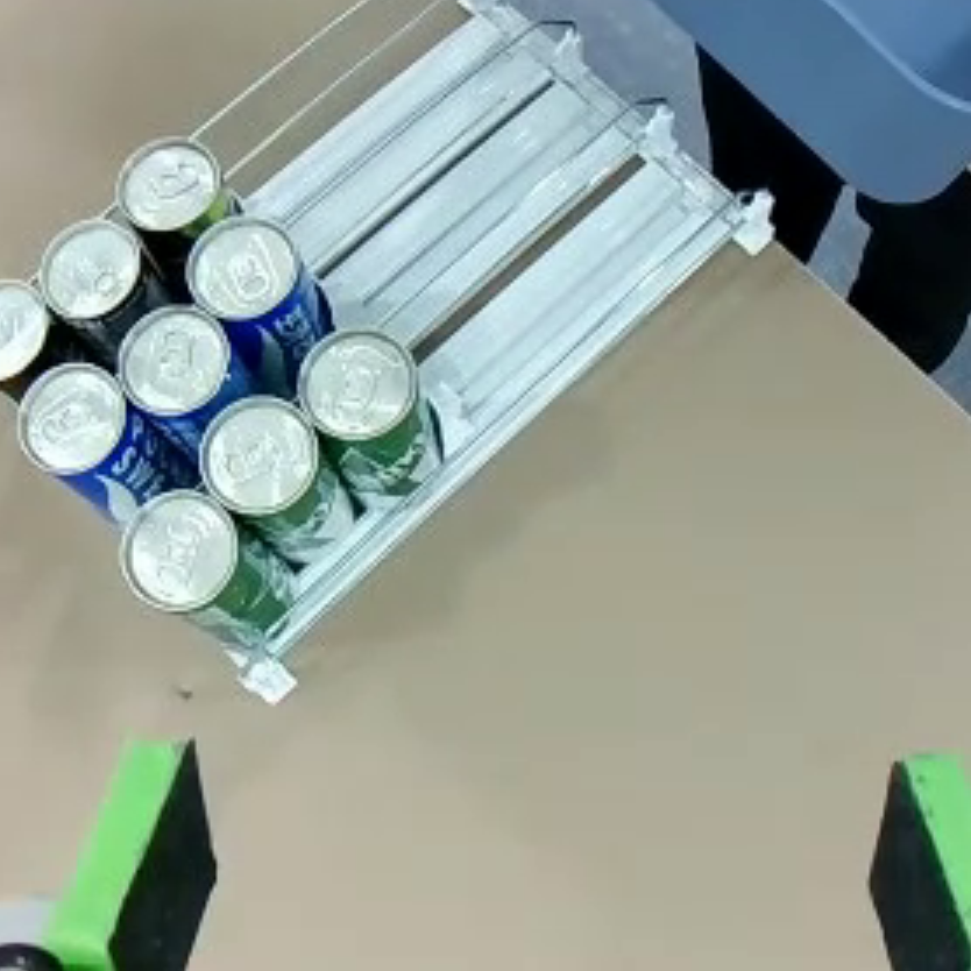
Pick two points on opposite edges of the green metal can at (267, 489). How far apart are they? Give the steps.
Physical span ≈ 4.5 cm
Edges: (241, 516), (315, 442)
Span in the image = √((315 - 241)² + (516 - 442)²) = 105 px
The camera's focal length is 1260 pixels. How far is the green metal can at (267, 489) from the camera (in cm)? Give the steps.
Distance from the camera = focal length · physical span / span in the image = 1260 · 4.5 / 105 = 54.0 cm
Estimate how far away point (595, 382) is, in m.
0.682
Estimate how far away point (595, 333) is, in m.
0.682
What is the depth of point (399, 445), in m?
0.559
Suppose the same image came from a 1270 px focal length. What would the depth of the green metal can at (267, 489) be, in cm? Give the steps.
Distance from the camera = focal length · physical span / span in the image = 1270 · 4.5 / 105 = 54.4 cm
